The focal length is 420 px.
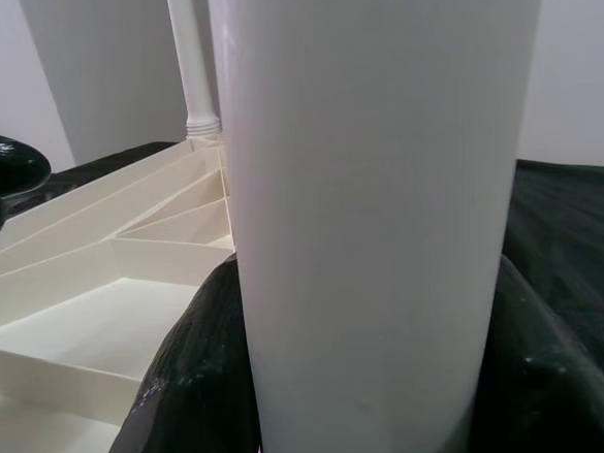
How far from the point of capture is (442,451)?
0.06m

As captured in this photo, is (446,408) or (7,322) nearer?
(446,408)

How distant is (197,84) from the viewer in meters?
0.55

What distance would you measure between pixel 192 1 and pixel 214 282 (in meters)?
0.55

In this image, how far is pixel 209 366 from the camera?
0.06 meters

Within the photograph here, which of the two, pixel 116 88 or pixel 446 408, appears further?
pixel 116 88

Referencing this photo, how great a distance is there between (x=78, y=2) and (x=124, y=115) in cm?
21.7

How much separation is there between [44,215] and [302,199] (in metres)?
0.37

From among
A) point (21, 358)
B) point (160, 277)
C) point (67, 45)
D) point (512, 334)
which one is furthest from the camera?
point (67, 45)

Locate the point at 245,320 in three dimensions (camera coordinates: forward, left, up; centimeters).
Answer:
(6.2, 0.8, -1.4)

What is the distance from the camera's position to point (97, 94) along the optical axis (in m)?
0.84

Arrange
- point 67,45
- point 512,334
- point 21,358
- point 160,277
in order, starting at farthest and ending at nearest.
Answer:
point 67,45
point 160,277
point 21,358
point 512,334

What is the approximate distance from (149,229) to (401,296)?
1.030 ft

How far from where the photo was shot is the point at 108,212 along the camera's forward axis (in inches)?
15.52

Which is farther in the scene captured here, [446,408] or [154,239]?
[154,239]

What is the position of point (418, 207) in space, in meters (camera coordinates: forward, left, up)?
(0.051, -0.014, 0.002)

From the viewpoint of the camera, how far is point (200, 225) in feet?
1.17

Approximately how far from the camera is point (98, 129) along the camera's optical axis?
0.86 metres

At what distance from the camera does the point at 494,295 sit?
2.31 inches

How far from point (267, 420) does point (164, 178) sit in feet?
1.45

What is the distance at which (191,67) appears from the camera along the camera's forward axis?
1.780 ft

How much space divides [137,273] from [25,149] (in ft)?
0.66

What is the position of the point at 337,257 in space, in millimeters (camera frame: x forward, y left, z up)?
(52, -4, -4)
